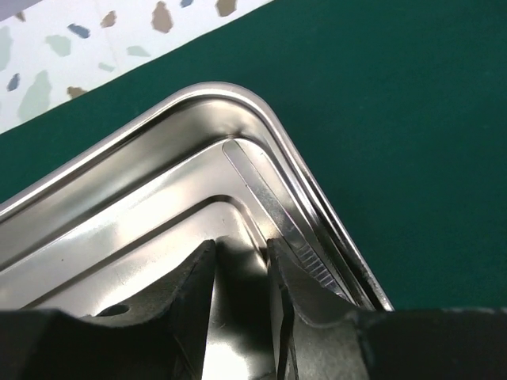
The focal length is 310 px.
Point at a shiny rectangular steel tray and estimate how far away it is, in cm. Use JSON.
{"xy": [207, 166], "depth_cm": 15.5}
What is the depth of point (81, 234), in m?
0.164
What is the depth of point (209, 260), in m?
0.125
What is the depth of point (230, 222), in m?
0.154
